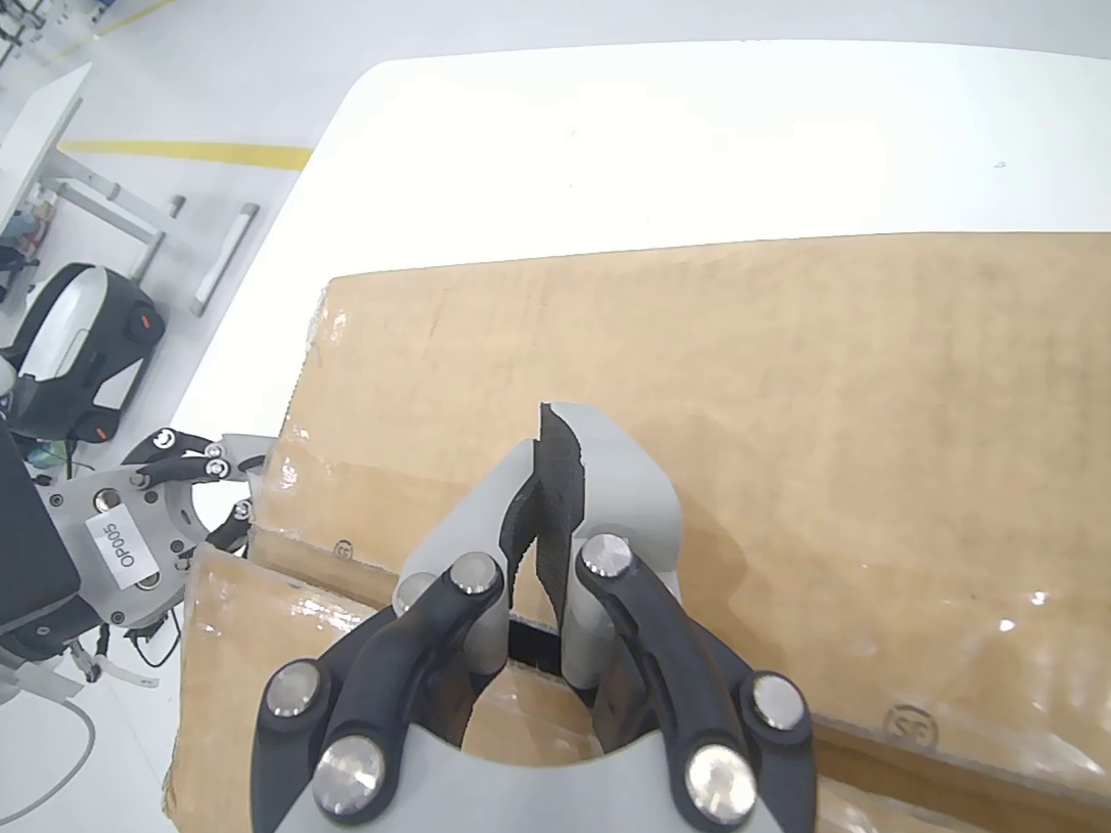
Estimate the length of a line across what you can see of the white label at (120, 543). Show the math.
True size ~ 3.5 cm
Edge pixels: (105, 513), (139, 580)
Size in the image = sqrt((139 - 105)**2 + (580 - 513)**2) = 75 px
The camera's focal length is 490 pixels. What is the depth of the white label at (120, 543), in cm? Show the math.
Distance = focal length * true size / size in the image = 490 * 3.5 / 75 = 22.9 cm
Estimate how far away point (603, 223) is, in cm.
35.8
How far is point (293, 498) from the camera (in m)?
0.195
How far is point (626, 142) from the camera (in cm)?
36.6
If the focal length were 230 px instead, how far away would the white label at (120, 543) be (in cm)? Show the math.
Distance = focal length * true size / size in the image = 230 * 3.5 / 75 = 10.7 cm
